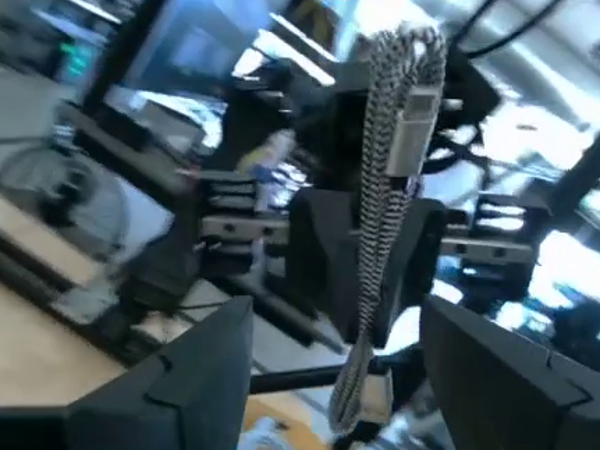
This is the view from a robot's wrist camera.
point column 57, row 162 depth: 184.0 cm
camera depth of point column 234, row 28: 109.9 cm
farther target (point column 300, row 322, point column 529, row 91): Point column 529, row 91
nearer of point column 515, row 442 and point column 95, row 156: Point column 515, row 442
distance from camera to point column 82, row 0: 358.3 cm
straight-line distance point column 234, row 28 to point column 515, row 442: 116.6 cm
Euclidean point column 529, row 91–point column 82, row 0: 358.9 cm
